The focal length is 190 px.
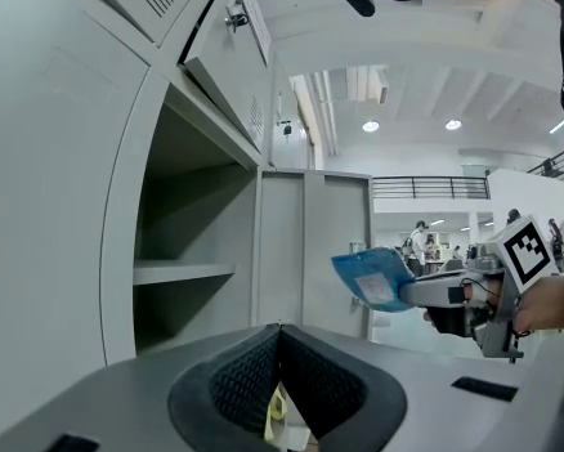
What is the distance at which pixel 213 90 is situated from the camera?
0.231m

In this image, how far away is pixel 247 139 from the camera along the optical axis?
13.97 inches

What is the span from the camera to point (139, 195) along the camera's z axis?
152 mm

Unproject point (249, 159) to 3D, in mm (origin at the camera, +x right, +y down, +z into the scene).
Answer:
(-64, -132, 370)

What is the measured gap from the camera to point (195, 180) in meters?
0.488

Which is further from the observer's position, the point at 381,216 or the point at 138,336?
the point at 381,216

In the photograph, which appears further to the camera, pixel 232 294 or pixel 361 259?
pixel 232 294

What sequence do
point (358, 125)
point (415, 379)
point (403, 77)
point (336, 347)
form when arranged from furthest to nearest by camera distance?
point (358, 125) → point (403, 77) → point (336, 347) → point (415, 379)

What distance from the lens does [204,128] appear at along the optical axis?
25.9 cm

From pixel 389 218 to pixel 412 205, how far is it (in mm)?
698

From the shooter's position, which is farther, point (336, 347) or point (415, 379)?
point (336, 347)

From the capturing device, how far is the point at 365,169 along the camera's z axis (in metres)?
4.810

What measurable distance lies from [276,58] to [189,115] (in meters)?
0.487

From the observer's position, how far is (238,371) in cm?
6.9

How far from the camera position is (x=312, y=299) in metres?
0.377

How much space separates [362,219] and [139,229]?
0.636 metres

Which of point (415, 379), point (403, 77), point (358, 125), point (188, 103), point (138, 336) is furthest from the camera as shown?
point (358, 125)

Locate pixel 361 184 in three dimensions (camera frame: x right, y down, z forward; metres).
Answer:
(0.181, -0.095, 0.424)

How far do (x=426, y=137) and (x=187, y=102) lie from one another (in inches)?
223.42

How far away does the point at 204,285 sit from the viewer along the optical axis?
43.1 centimetres

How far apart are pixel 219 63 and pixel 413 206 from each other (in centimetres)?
555.8

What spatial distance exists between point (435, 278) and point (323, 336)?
19.8cm

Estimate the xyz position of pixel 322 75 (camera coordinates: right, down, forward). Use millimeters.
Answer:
(805, -2994, 3293)
